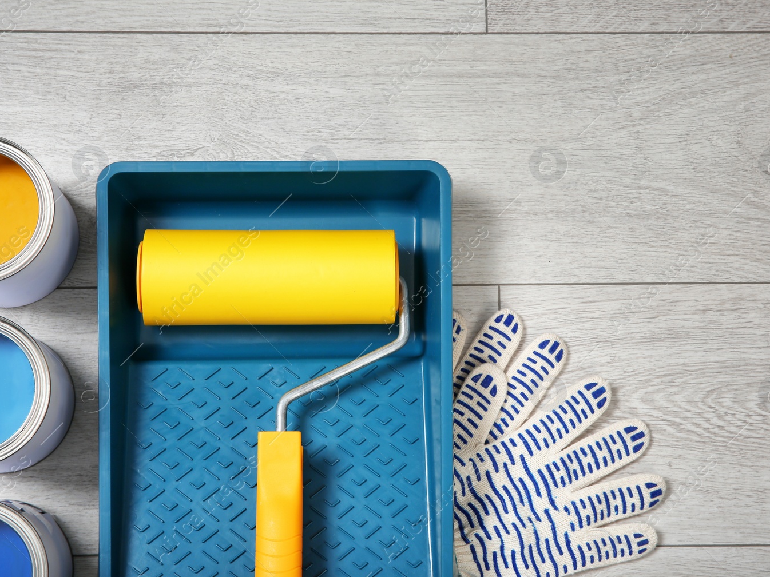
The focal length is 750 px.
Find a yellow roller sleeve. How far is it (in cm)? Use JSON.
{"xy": [268, 277], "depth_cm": 49.3}
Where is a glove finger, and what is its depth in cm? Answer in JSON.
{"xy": [598, 546], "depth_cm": 55.8}
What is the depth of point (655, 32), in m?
0.592
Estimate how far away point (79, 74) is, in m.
0.564
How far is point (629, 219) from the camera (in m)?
0.584
